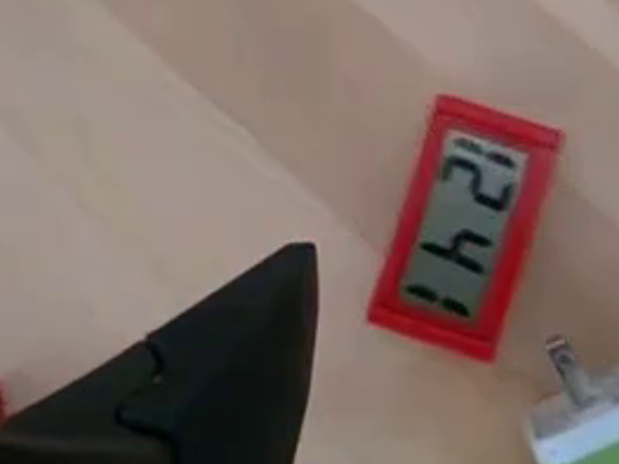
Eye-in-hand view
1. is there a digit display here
yes
